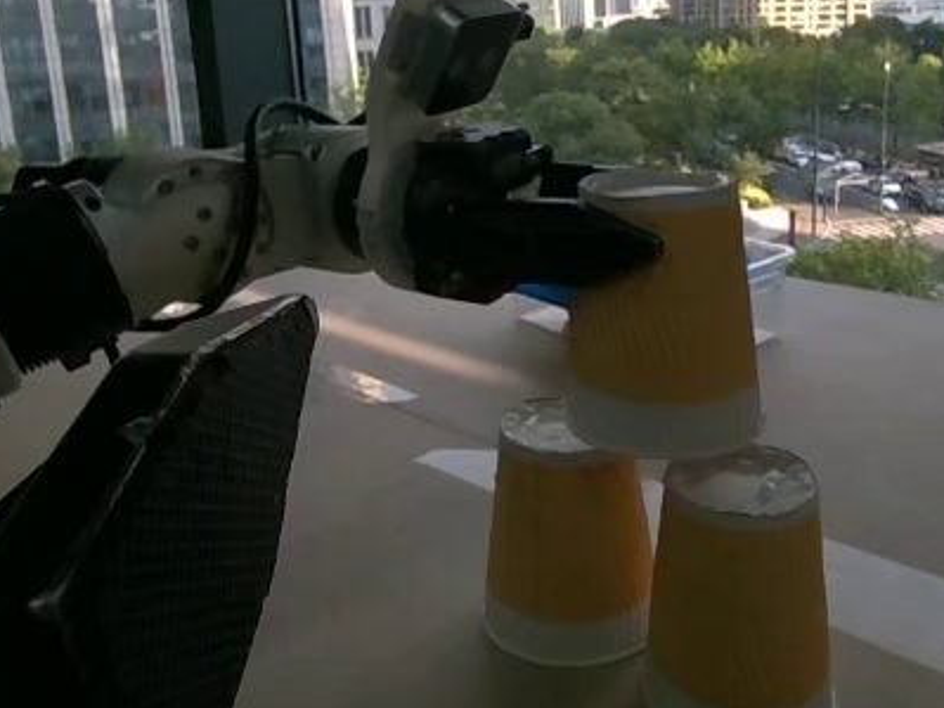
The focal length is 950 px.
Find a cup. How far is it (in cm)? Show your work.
Pixel: (736, 661)
Opposite edges: (652, 617), (825, 603)
Apparent size = √((825 − 652)² + (617 − 603)²) = 174 px
Real size ≈ 5.7 cm
Distance from the camera = focal length × real size ÷ apparent size = 950 × 5.7 ÷ 174 = 31.1 cm
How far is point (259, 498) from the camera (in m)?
0.08
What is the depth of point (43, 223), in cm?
32.3
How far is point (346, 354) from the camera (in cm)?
67.7
